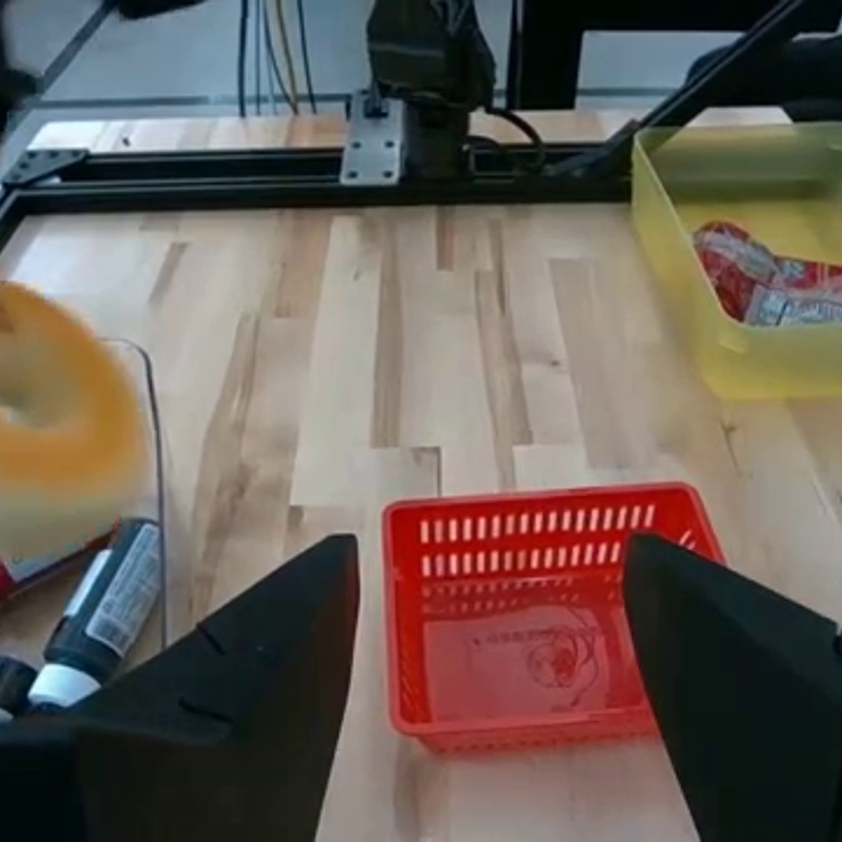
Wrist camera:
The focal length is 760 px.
- In the frame, are the gripper jaws left or right of the basket at x=515, y=677?
- Left.
- In which vertical direction, as seen in the image, should the gripper move to get farther from the basket at x=515, y=677?
- Up.
